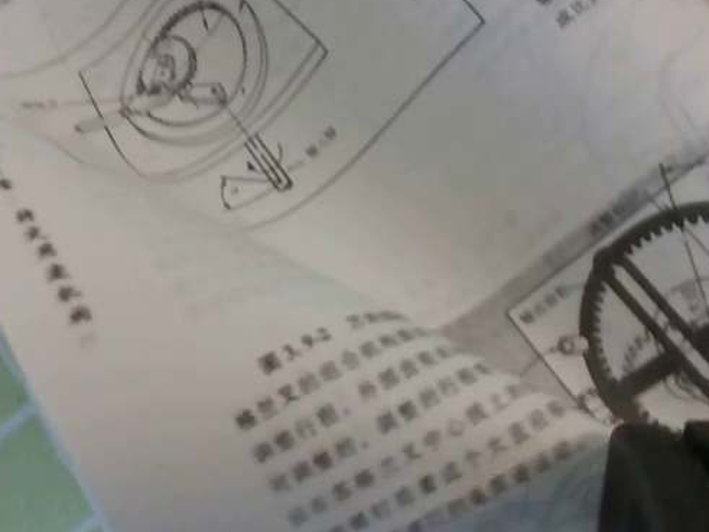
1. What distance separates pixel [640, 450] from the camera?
Around 10.2 cm
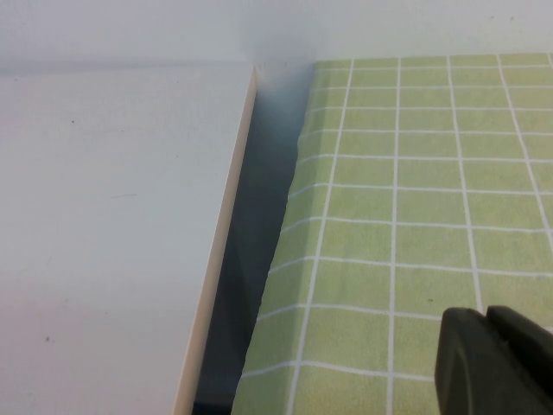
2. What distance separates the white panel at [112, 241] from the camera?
Around 37.7 cm
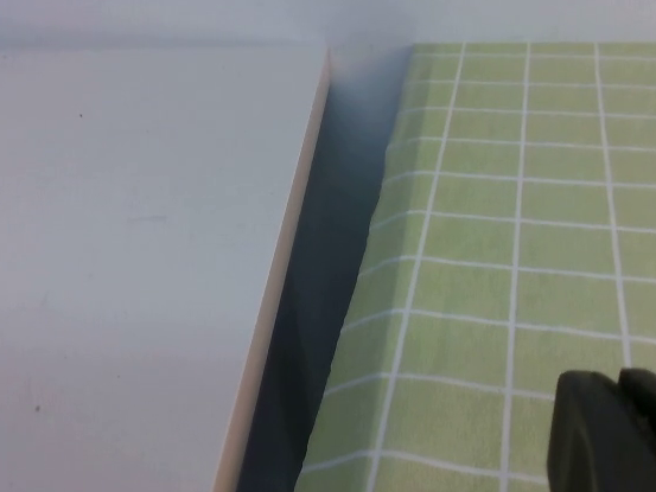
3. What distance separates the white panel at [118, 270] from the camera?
Around 38.8 cm
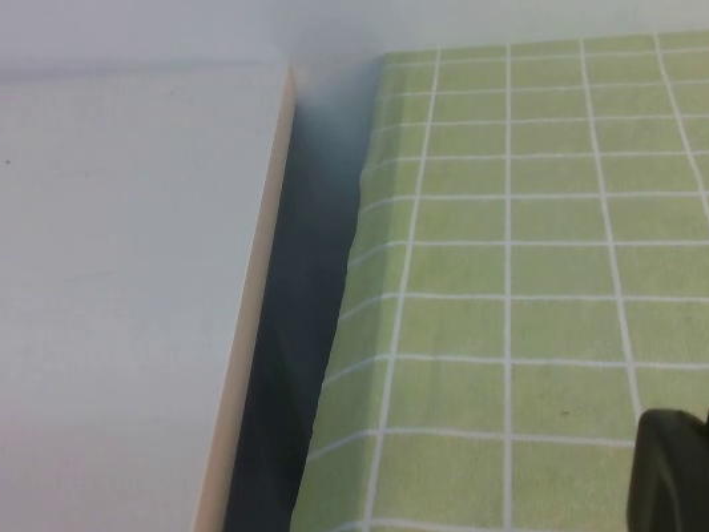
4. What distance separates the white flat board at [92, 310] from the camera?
Around 39.5 cm
